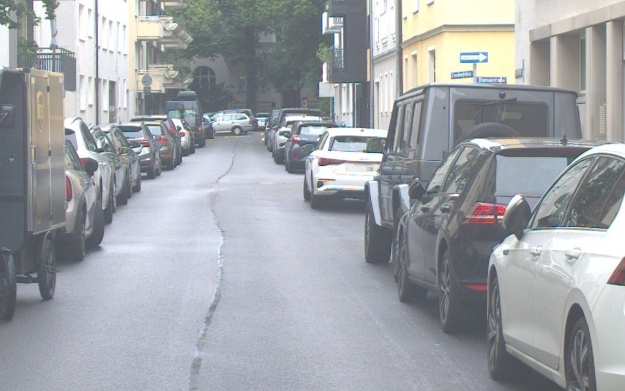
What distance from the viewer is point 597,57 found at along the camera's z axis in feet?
106

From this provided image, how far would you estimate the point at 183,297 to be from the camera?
16.7 metres

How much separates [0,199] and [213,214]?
49.9 feet

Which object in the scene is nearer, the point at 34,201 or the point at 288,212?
the point at 34,201

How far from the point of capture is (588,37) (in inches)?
1272

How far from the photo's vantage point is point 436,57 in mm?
60630

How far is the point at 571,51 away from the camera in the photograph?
32704 mm

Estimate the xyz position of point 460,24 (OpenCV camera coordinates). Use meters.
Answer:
(3.97, -4.57, 51.80)

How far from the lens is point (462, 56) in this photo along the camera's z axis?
171 feet

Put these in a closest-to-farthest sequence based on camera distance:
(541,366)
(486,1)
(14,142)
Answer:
(541,366) → (14,142) → (486,1)

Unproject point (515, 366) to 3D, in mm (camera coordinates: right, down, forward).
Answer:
(1210, 1010, 11524)

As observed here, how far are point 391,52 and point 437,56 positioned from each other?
1946 centimetres

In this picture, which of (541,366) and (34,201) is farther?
(34,201)

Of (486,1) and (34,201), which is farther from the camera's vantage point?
(486,1)

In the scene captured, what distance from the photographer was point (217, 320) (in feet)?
48.7

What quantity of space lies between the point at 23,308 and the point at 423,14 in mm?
49038

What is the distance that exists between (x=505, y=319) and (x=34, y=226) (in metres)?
5.29

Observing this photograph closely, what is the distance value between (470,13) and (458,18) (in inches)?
24.0

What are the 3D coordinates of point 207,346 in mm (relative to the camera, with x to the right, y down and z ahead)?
(-713, 1019, 13061)

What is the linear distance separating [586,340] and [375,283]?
9453 millimetres

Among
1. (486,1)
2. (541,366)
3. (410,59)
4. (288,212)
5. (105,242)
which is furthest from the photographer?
(410,59)

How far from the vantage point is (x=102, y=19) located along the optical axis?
78.6m

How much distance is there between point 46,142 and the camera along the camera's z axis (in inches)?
621
